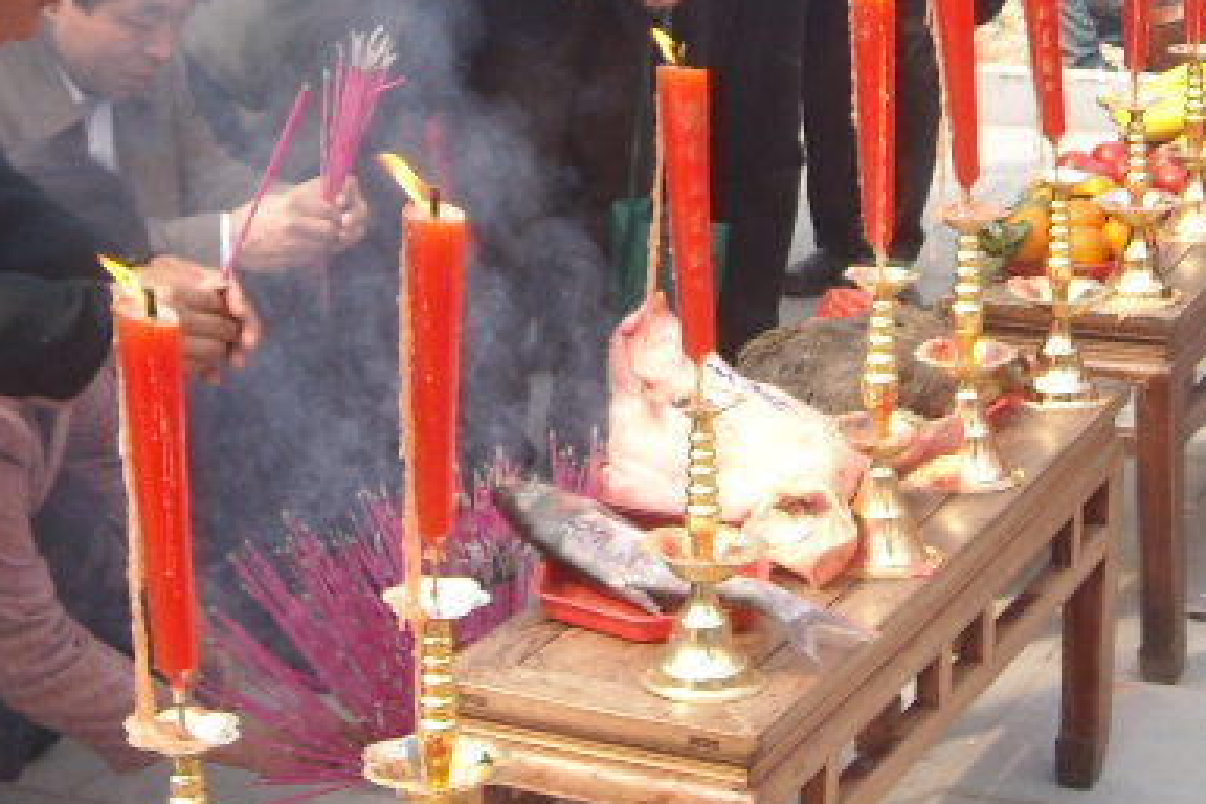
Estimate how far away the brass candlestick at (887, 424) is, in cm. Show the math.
Edge pixels: (883, 262), (895, 580)
True size ≈ 32.6 cm
Size in the image = sqrt((895 - 883)^2 + (580 - 262)^2) = 318 px
Focal length ≈ 3250 px
Depth = focal length * true size / size in the image = 3250 * 32.6 / 318 = 333.2 cm
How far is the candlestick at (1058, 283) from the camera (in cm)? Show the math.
Edge pixels: (1056, 139), (1054, 407)
True size ≈ 32.2 cm
Size in the image = sqrt((1056 - 1054)^2 + (407 - 139)^2) = 268 px
Depth = focal length * true size / size in the image = 3250 * 32.2 / 268 = 390.5 cm
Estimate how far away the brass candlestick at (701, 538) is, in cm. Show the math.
Edge pixels: (701, 355), (701, 705)
True size ≈ 33.4 cm
Size in the image = 705 - 355 = 350 px
Depth = focal length * true size / size in the image = 3250 * 33.4 / 350 = 310.1 cm
